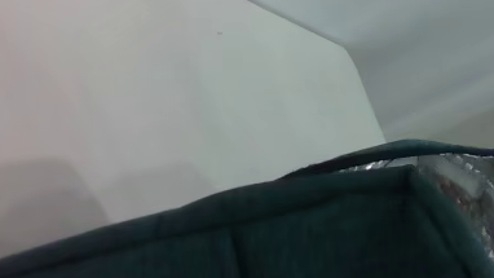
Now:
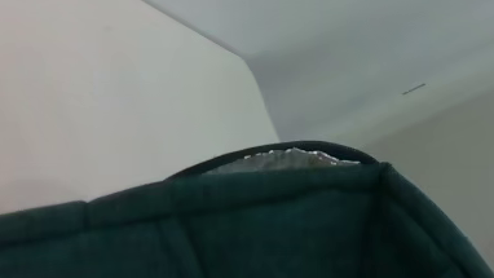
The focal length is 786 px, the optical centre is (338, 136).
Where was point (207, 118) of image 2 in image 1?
[309, 109]
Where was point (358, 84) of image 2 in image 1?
[457, 65]
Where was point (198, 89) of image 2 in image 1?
[300, 82]
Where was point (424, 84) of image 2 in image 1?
out of view
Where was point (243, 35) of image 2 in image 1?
[343, 25]
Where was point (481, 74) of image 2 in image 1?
out of view
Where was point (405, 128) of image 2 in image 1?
out of view
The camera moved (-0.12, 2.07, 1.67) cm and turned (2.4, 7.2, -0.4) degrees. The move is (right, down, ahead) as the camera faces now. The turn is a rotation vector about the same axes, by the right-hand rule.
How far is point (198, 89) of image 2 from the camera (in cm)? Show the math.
Match in image 1: (300, 82)
Lens distortion: small
With the camera's turn undone = (300, 82) rotated by (-2.4, -7.2, 0.4) degrees = (200, 114)
Disparity in y = 114 − 89 = 25 px
Pixels from centre = 114 − 136 = -22 px
Depth = (focal length × move down − pixels from centre × move ahead) ÷ disparity = (786 × 2.07 − (-22) × 1.67) ÷ 25 = (1627.02 − (-36.74)) ÷ 25 = 1663.76 ÷ 25 = 66.6 cm
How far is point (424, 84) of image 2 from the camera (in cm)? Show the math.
Match in image 1: out of view, so can't triangulate
Depth by eye ≈ 121.4 cm
